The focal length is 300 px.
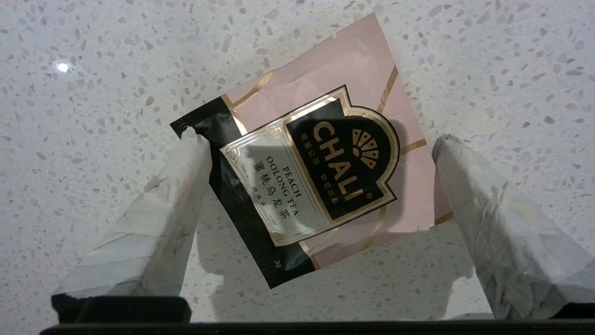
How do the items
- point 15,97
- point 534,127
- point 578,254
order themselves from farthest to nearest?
point 15,97 → point 534,127 → point 578,254

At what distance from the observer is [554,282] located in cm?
6.1

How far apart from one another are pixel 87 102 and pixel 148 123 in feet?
0.095

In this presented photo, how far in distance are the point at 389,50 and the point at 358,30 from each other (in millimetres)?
13

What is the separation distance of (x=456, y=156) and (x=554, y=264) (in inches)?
1.68

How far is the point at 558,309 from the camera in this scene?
6.0 cm

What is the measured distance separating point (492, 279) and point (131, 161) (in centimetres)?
14.4

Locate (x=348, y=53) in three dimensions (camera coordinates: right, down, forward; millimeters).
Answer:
(18, -41, 107)

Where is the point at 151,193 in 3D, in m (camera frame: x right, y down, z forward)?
(-0.043, 0.007, 0.086)

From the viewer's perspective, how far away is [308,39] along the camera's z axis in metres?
0.109

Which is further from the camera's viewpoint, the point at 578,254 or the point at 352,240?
the point at 352,240

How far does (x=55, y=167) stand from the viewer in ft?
0.467

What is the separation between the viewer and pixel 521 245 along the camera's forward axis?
70mm

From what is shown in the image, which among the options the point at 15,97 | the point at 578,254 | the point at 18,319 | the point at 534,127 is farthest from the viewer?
the point at 18,319

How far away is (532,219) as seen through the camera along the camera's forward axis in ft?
0.247

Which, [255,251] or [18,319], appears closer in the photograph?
[255,251]

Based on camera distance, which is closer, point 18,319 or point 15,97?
point 15,97

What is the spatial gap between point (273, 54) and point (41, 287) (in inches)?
7.35

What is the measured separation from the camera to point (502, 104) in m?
0.107

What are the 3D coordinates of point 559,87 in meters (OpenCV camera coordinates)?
(0.091, -0.028, 0.103)

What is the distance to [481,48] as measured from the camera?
103 millimetres

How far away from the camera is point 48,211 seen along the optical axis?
0.497ft

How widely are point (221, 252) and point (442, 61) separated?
0.410 feet
